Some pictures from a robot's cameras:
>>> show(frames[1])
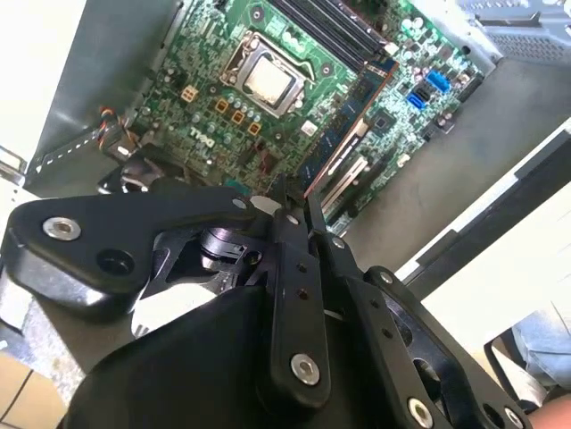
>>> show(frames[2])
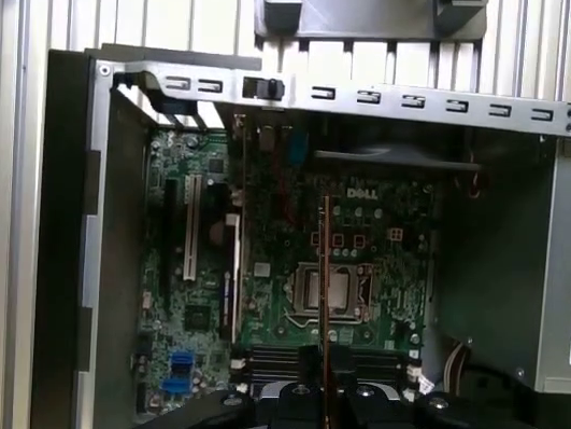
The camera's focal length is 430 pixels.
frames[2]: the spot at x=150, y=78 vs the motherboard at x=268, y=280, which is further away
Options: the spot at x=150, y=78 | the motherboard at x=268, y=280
the motherboard at x=268, y=280
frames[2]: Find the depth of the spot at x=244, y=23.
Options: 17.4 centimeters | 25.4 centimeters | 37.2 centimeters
37.2 centimeters
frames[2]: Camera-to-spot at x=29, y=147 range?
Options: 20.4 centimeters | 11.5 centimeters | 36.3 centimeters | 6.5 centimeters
36.3 centimeters
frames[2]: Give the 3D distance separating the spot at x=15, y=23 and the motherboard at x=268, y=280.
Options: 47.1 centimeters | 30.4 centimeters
30.4 centimeters
